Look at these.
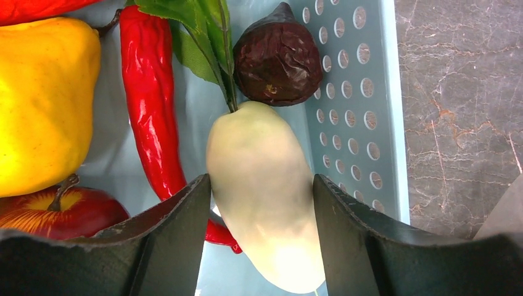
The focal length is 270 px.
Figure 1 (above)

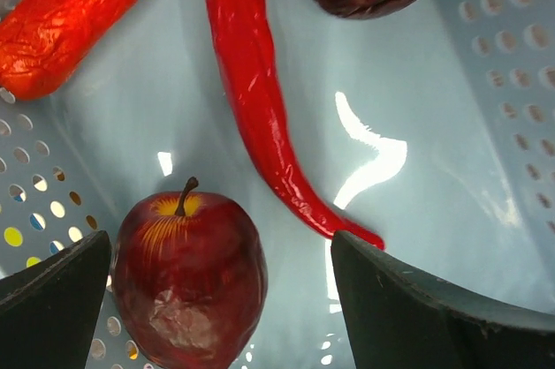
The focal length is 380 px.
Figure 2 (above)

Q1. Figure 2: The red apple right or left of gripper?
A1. Left

